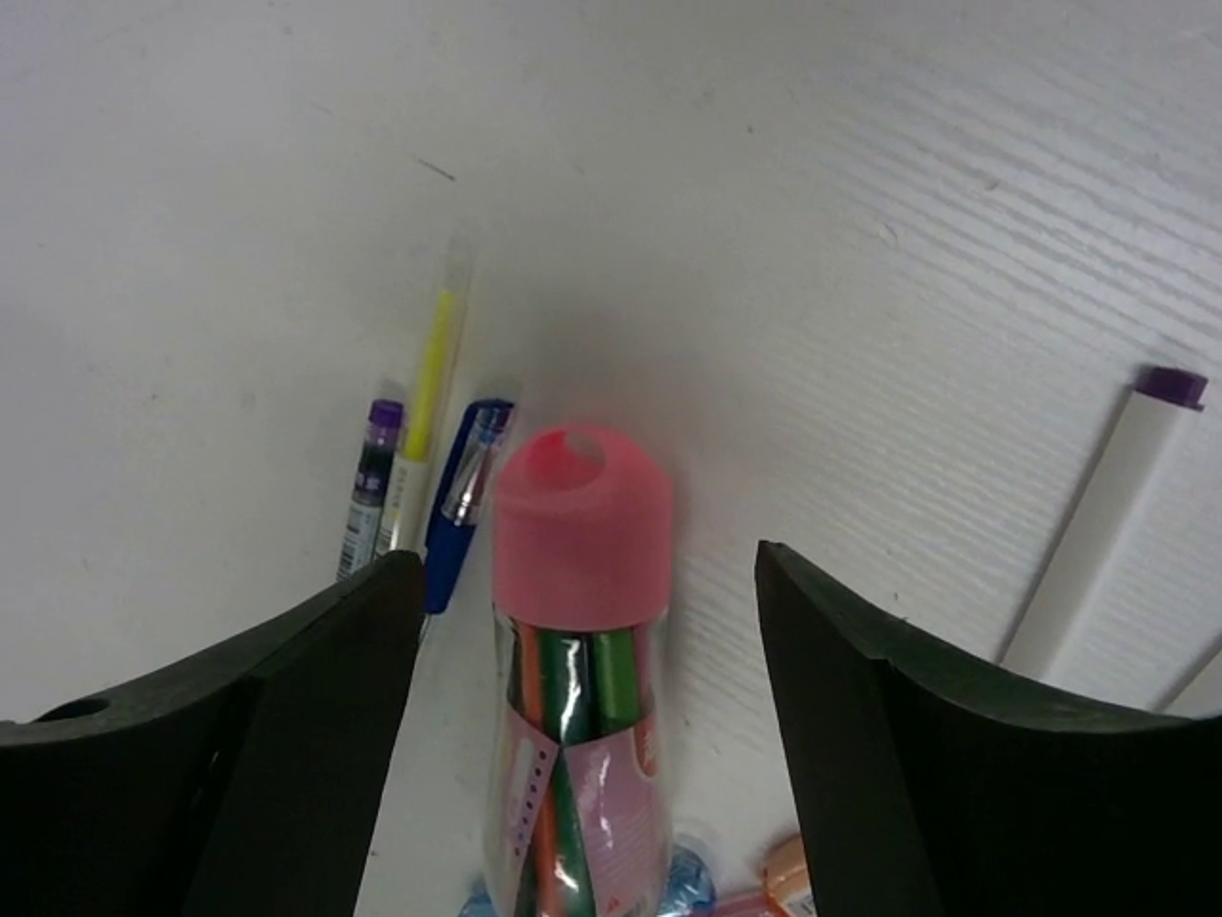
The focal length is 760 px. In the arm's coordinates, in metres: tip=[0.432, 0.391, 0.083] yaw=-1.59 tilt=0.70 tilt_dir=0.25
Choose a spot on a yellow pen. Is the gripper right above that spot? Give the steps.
Yellow pen: pixel (401, 530)
Going straight down, the gripper lands at: (605, 540)
Gap right in the image ≈ -0.065 m
Gap up in the image ≈ -0.010 m
Image right, in the arm's axes = (cos(yaw), sin(yaw)) = (cos(-1.59), sin(-1.59)) = (-0.019, -1.000)
Image up, in the arm's axes = (-sin(yaw), cos(yaw)) = (1.000, -0.019)
Move = gap right × image right + gap up × image up = -0.065 × (-0.019, -1.000) + (-0.010) × (1.000, -0.019) = (-0.009, 0.065) m
Goal = tip + move = (0.432, 0.391) + (-0.009, 0.065) = (0.423, 0.456) m
Length of the move = √((-0.009)² + 0.065²) = 0.066 m
Lined up (within 0.02 m)? 0.066 ≥ 0.02, so no
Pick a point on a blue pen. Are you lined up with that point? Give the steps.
Blue pen: pixel (485, 421)
Going straight down, the gripper lands at: (605, 540)
Gap right in the image ≈ -0.037 m
Gap up in the image ≈ 0.020 m
Image right, in the arm's axes = (cos(yaw), sin(yaw)) = (cos(-1.59), sin(-1.59)) = (-0.019, -1.000)
Image up, in the arm's axes = (-sin(yaw), cos(yaw)) = (1.000, -0.019)
Move = gap right × image right + gap up × image up = -0.037 × (-0.019, -1.000) + 0.020 × (1.000, -0.019) = (0.021, 0.037) m
Goal = tip + move = (0.432, 0.391) + (0.021, 0.037) = (0.453, 0.428) m
Length of the move = √(0.021² + 0.037²) = 0.043 m
Lined up (within 0.02 m)? 0.043 ≥ 0.02, so no
